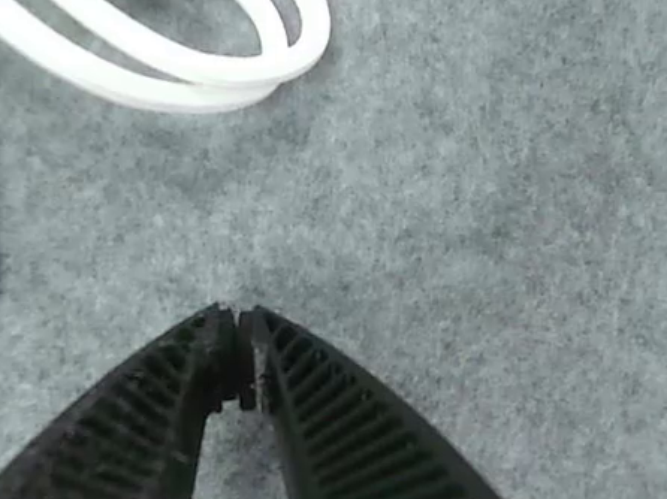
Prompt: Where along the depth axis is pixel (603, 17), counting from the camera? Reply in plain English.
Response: The distance from the camera to pixel (603, 17) is 17.0 cm.

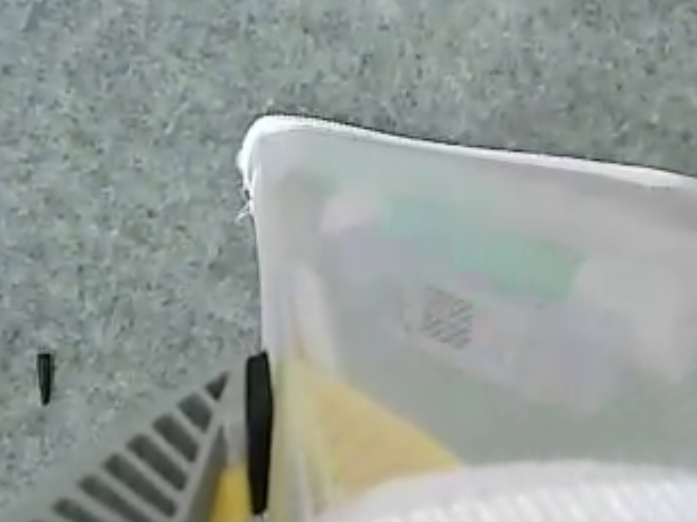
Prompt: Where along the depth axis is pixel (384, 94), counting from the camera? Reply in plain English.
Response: The distance from the camera to pixel (384, 94) is 27.5 cm.

